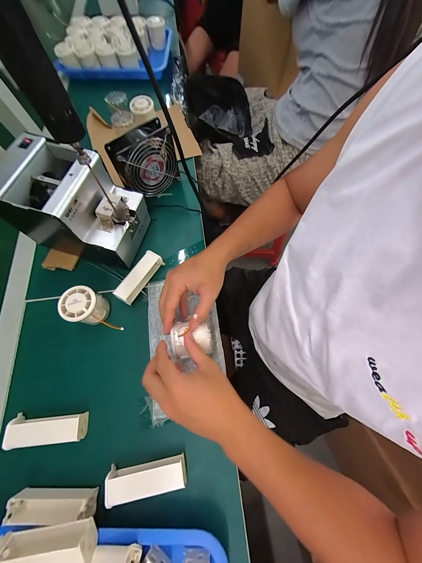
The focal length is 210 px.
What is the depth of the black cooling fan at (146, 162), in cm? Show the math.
Opposite edges: (132, 128), (165, 192)
Physical size: about 14.4 cm
Size in pixels = sqrt((165 - 132)^2 + (192 - 128)^2) = 72 px
Distance from the camera = focal length * physical size / size in pixels = 210 * 14.4 / 72 = 42.0 cm
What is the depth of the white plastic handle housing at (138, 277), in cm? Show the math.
Opposite edges: (158, 255), (120, 300)
Physical size: about 10.9 cm
Size in pixels = sqrt((158 - 120)^2 + (300 - 255)^2) = 59 px
Distance from the camera = focal length * physical size / size in pixels = 210 * 10.9 / 59 = 38.8 cm
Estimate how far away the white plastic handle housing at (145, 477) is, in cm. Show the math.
Opposite edges: (104, 487), (186, 474)
Physical size: about 11.3 cm
Size in pixels = sqrt((186 - 104)^2 + (487 - 474)^2) = 83 px
Distance from the camera = focal length * physical size / size in pixels = 210 * 11.3 / 83 = 28.6 cm
